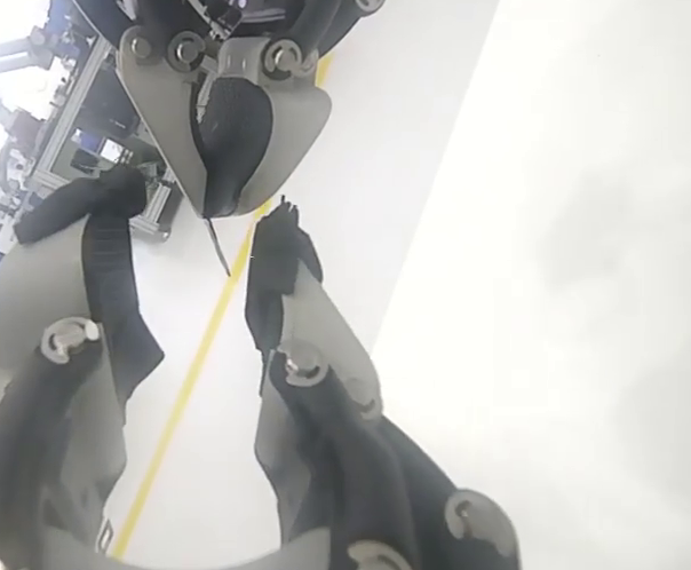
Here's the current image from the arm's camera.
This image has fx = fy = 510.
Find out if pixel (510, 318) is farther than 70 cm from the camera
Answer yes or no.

no

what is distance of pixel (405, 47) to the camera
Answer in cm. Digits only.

185.2

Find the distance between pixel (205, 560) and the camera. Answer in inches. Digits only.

63.3

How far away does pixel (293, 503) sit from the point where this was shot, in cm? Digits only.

8.5

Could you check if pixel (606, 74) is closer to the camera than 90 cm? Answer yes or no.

yes

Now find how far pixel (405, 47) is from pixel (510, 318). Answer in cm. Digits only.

172.7

